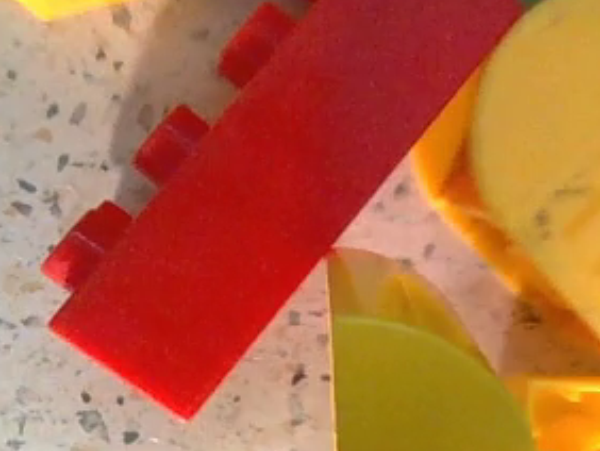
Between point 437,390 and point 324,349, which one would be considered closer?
point 437,390

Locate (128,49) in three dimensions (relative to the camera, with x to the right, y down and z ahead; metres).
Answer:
(-0.024, -0.025, 0.123)

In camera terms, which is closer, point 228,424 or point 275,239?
point 275,239

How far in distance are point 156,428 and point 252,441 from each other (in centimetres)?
1.4

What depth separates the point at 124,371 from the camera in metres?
0.096

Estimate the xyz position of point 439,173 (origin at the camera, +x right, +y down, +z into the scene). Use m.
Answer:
(0.019, -0.007, 0.113)

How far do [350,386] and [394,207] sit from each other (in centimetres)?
6.1

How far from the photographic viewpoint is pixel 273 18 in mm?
94

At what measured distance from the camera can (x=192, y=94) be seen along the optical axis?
4.91 inches

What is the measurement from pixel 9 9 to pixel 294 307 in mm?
57

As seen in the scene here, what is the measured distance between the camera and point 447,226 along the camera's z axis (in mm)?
130

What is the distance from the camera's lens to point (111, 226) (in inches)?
3.92

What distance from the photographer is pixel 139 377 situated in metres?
0.096

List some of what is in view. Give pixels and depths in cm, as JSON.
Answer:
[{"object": "yellow lego", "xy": [413, 420], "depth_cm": 7.2}]

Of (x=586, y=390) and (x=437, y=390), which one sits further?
(x=586, y=390)

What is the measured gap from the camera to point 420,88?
0.315 ft

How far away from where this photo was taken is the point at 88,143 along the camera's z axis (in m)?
0.124
